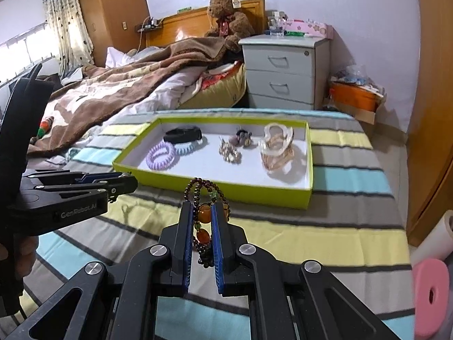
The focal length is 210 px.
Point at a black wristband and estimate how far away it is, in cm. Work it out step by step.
Location: (187, 134)
Opposite edges: (163, 138), (201, 131)
Size in pixels = √((201 - 163)² + (138 - 131)²) = 39 px
Real size ≈ 6.4 cm
Depth = focal length · real size / size in pixels = 210 · 6.4 / 39 = 34.5 cm
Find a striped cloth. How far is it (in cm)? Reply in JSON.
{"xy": [351, 228], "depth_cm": 17.5}
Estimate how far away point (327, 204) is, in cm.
21.0
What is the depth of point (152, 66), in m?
1.166
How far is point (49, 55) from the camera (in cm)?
197.9
